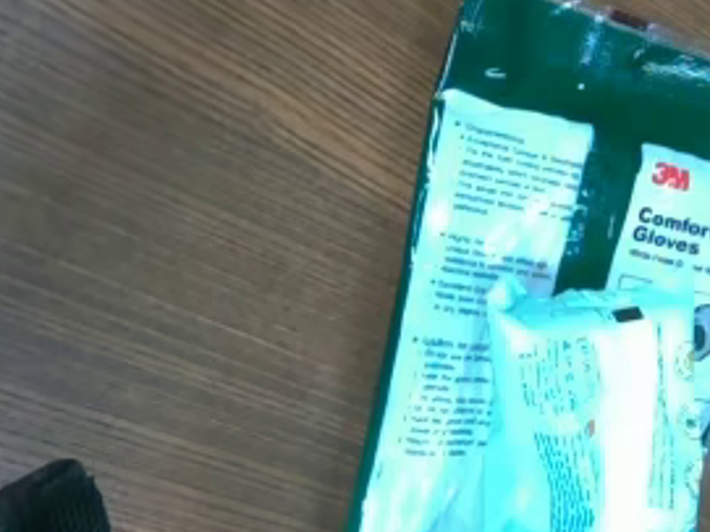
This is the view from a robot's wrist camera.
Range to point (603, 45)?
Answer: 27.6 centimetres.
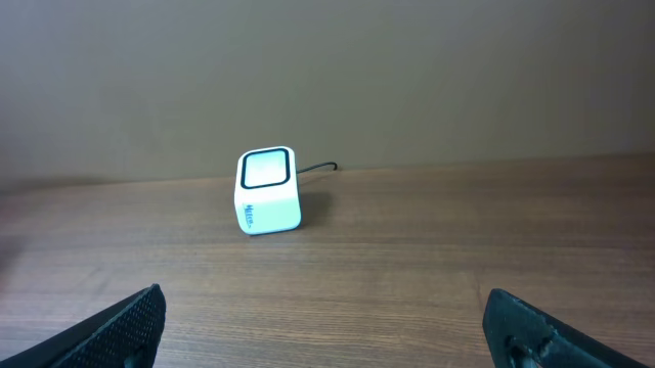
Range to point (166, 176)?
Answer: 71.8 centimetres.
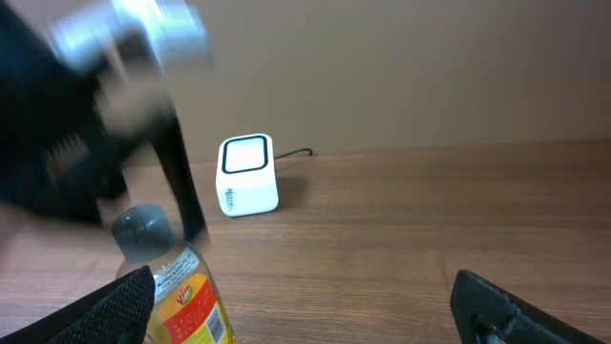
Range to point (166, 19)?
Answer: 17.2 centimetres.
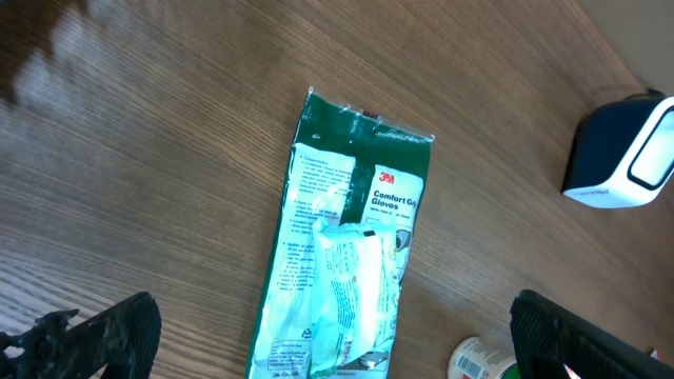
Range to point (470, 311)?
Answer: 36.6 centimetres.
